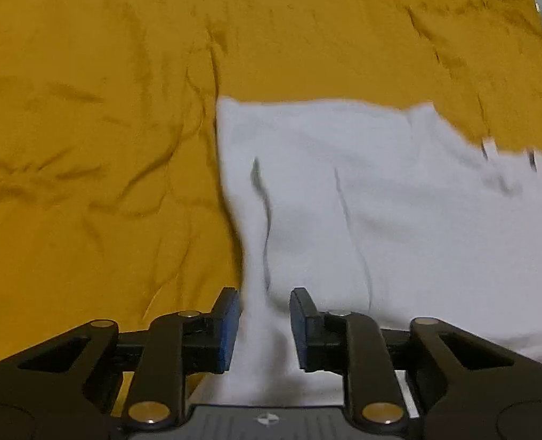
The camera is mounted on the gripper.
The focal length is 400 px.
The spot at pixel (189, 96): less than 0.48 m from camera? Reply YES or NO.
YES
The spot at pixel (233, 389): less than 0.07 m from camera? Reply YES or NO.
NO
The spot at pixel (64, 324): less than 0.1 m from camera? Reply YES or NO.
NO
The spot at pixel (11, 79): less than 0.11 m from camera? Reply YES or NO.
NO
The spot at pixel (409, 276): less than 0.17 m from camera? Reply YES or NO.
NO
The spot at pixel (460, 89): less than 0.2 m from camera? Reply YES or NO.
NO
